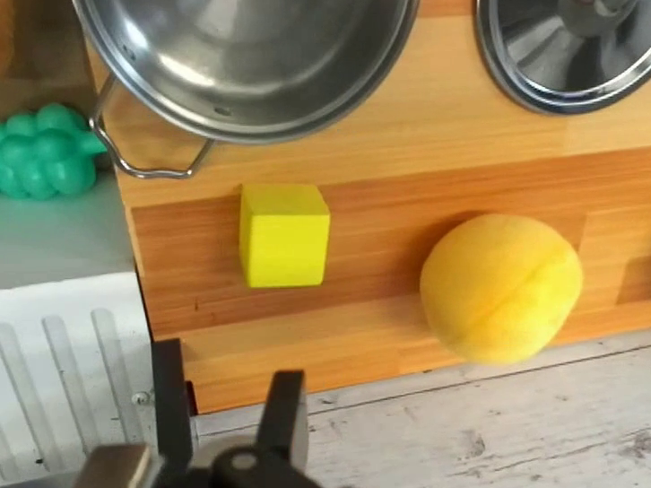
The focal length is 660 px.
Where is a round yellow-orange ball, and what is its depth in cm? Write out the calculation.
Position in the image: (500, 287)
Endpoints: (454, 352), (541, 222)
Span in the image = √((541 − 454)² + (352 − 222)²) = 156 px
Actual span ≈ 6.1 cm
Distance from the camera = focal length × actual span ÷ span in the image = 660 × 6.1 ÷ 156 = 25.8 cm
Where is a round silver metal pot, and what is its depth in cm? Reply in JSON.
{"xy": [291, 100], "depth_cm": 21.9}
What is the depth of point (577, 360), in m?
0.326
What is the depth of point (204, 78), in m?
0.217
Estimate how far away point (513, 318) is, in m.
0.243
